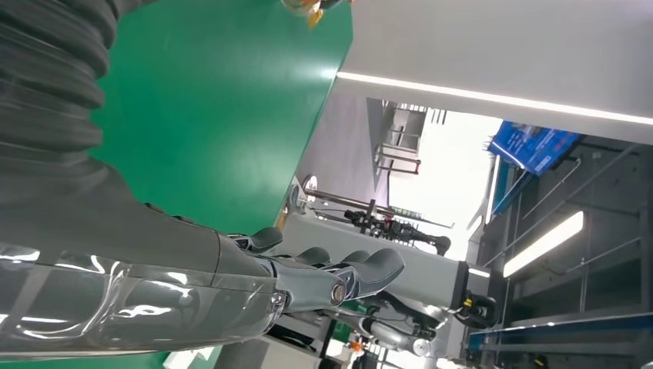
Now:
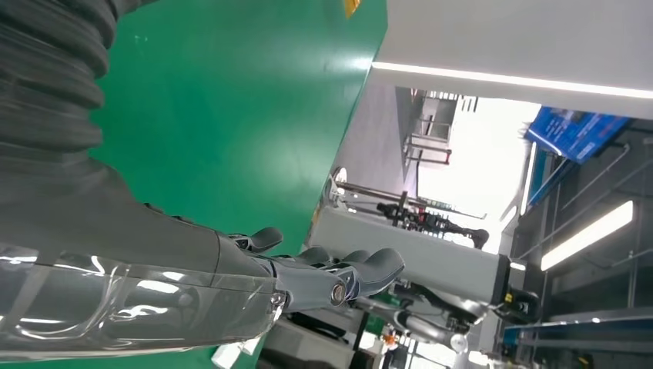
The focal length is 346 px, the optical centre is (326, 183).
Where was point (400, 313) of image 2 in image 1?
[364, 319]
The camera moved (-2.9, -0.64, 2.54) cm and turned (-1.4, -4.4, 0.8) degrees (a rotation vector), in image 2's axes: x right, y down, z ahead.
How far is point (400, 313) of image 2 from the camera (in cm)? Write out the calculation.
Match in image 1: (364, 319)
Lens distortion: small
Without the rotation = (364, 319) rotated by (1.4, 4.4, -0.8) degrees = (393, 310)
Disparity in x = 393 - 400 = -7 px, too small to triangulate
Depth by eye ≈ 192.3 cm
